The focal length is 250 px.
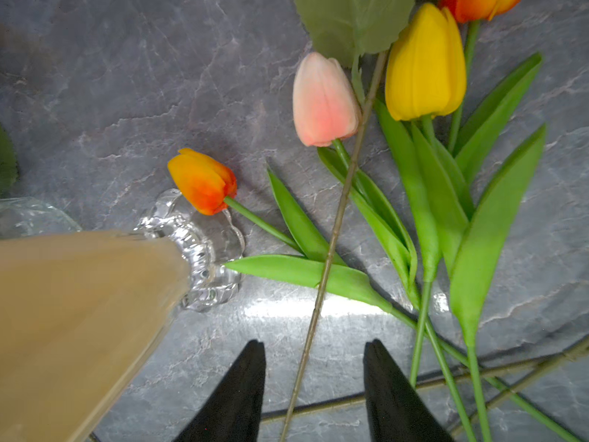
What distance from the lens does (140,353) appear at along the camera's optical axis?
12.4 cm

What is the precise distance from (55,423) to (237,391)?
6.3 centimetres

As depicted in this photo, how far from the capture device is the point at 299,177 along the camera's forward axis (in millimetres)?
164

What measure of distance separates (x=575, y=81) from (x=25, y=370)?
0.241 meters

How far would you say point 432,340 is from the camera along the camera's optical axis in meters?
0.155

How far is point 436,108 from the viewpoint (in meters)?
0.107

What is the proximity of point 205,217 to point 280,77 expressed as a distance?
0.342 ft

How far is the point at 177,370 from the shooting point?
245mm

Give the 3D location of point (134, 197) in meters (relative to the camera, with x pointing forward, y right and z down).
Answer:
(0.212, -0.130, -0.018)

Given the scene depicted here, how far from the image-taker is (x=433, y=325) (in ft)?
0.525

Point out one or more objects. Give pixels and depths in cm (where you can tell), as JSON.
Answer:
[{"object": "thin brownish flower stem", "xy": [334, 245], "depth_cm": 14.5}, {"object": "tall pale-yellow wavy-rimmed glass vase", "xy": [52, 326]}, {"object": "pink tulip bud", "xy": [323, 103], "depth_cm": 12.4}, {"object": "yellow tulip bud", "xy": [426, 64], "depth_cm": 10.2}, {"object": "grey marbled tabletop", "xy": [109, 95], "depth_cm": 19.6}]

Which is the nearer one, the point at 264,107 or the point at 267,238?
the point at 264,107

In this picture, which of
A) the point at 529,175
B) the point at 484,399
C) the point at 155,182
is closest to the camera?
the point at 529,175

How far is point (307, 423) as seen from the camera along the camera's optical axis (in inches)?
8.32

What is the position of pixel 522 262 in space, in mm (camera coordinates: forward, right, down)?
(135, 133, 22)

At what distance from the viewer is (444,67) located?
100 millimetres

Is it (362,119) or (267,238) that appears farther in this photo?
(267,238)

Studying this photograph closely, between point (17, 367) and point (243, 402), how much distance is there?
0.212 feet
